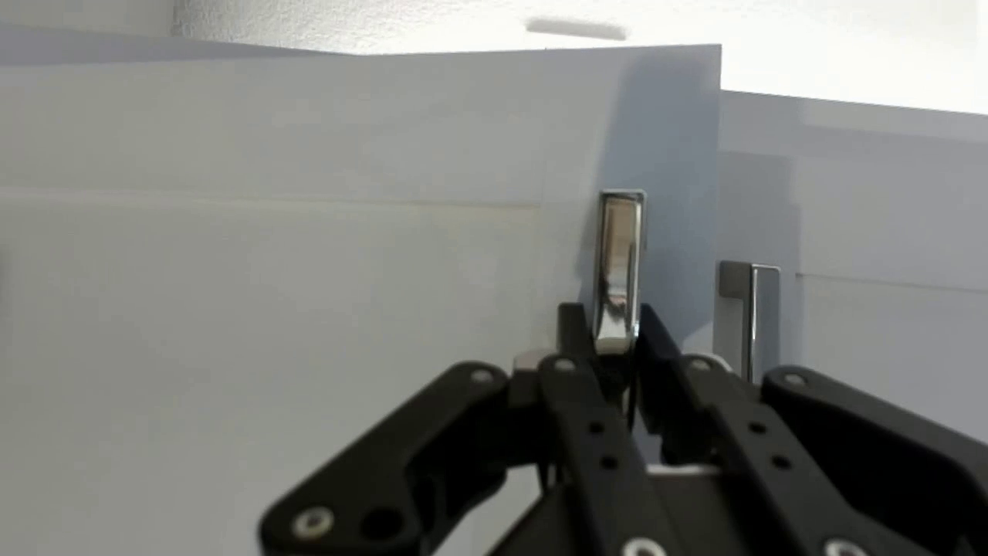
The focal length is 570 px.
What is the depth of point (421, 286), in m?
0.253
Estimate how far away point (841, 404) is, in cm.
11.1
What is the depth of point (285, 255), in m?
0.261
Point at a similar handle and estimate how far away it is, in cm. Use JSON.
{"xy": [761, 316], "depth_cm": 25.4}
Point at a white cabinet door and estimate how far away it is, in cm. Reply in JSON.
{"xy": [347, 309], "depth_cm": 25.6}
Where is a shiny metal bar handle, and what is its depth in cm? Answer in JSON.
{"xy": [618, 266], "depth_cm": 14.8}
